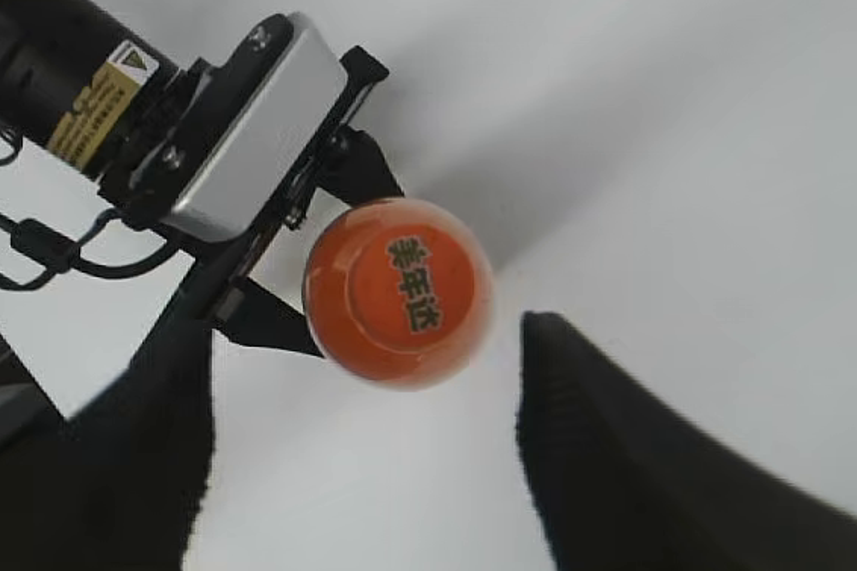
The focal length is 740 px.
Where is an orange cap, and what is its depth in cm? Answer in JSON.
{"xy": [397, 276], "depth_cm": 17.1}
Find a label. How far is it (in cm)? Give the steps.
Pixel: (81, 132)
Opposite edges: (62, 158), (142, 50)
Size in pixels = √((142 − 62)² + (158 − 50)²) = 134 px
Real size ≈ 5.0 cm
Depth = focal length × real size ÷ size in pixels = 740 × 5.0 ÷ 134 = 27.6 cm
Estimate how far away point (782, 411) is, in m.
0.397
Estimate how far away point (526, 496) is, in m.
0.396
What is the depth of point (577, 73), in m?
0.420
